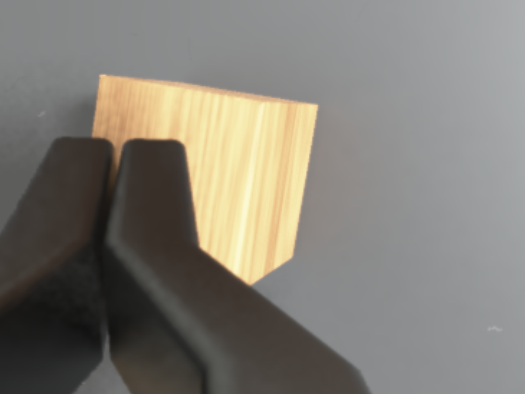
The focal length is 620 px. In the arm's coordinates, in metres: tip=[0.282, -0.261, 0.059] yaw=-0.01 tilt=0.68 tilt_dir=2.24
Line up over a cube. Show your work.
Cube: at (225, 160)
Going straight down, the gripper lands at: (194, 185)
Offset right in the image ≈ 0.006 m
Offset up in the image ≈ 0.005 m
Image right, in the arm's axes = (cos(yaw), sin(yaw)) = (cos(-0.01), sin(-0.01)) = (1.000, -0.010)
Image up, in the arm's axes = (-sin(yaw), cos(yaw)) = (0.010, 1.000)
Move = offset right · image right + offset up · image up = 0.006 · (1.000, -0.010) + 0.005 · (0.010, 1.000) = (0.006, 0.005) m
New position = tip + move = (0.282, -0.261) + (0.006, 0.005) = (0.288, -0.256) m
Length of the move = √(0.006² + 0.005²) = 0.008 m
Lined up already (within 0.02 m)? 0.008 < 0.02, so yes
